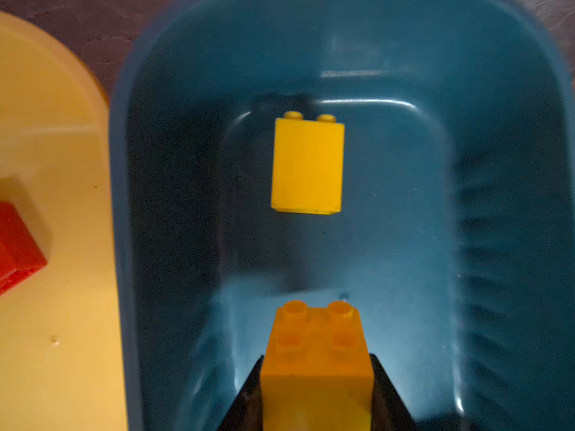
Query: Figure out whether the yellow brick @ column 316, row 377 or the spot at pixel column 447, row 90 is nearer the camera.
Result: the yellow brick @ column 316, row 377
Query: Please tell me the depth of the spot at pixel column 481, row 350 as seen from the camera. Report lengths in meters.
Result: 0.133 meters
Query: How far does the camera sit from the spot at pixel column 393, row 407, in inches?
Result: 2.6 inches
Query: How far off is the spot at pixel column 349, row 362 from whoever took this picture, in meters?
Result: 0.074 meters
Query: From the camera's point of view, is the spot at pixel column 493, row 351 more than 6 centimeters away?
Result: yes
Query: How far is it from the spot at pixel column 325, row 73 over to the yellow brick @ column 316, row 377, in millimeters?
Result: 123 millimeters
